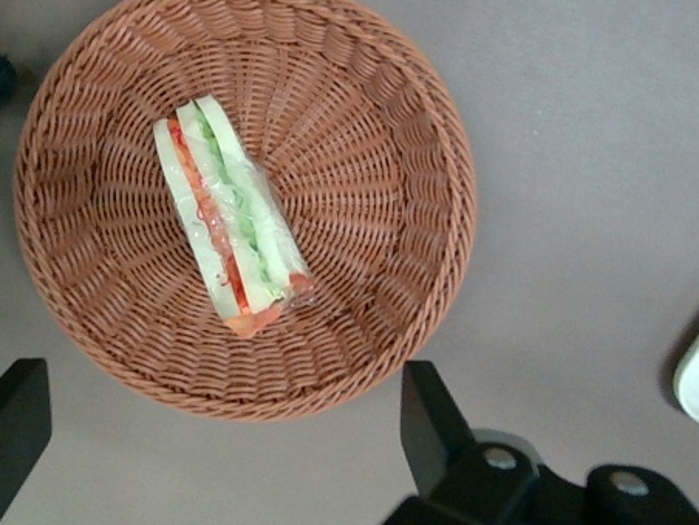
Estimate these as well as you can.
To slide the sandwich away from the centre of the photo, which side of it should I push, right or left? right
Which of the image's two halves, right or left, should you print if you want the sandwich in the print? left
